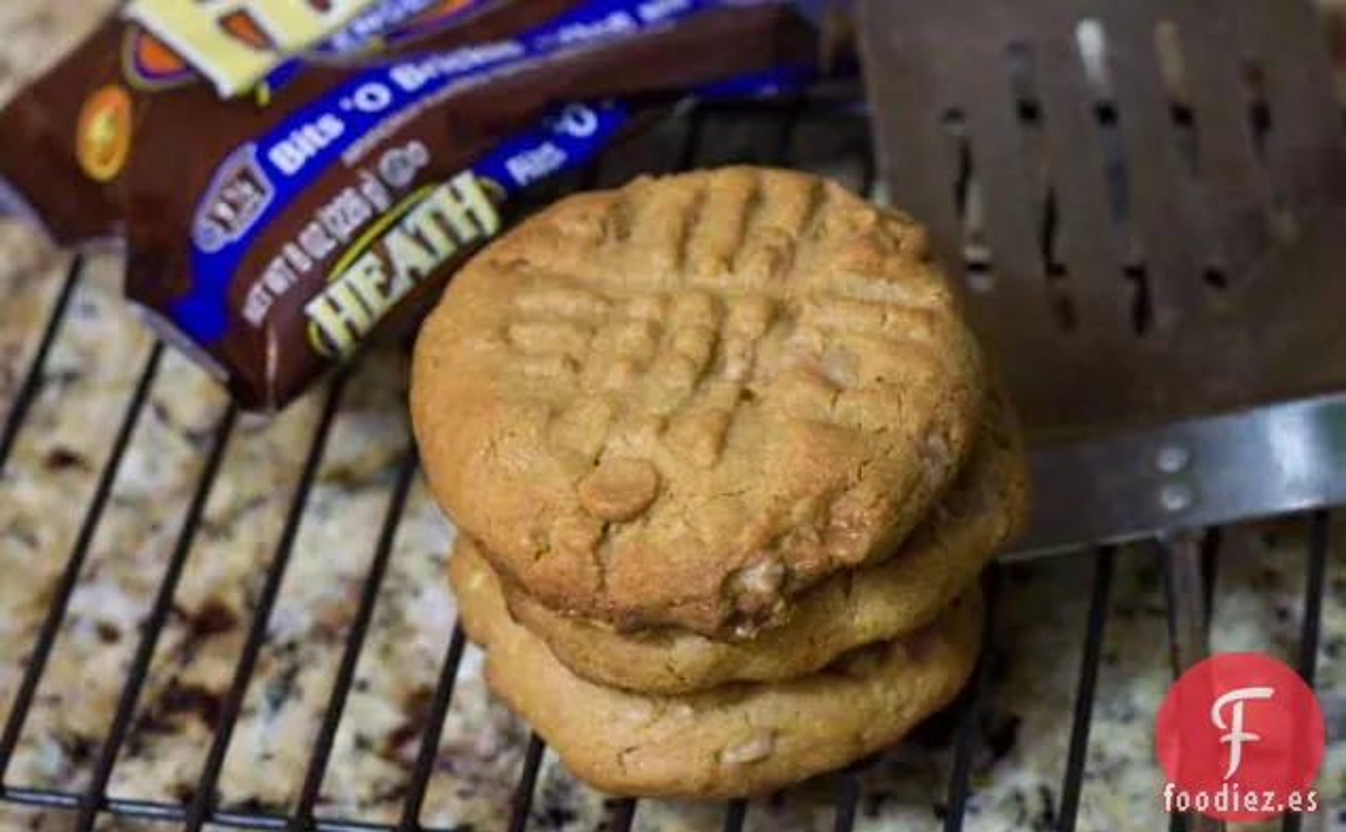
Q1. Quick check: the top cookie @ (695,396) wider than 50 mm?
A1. yes

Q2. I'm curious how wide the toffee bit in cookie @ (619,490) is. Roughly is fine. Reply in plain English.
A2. About 11 mm across.

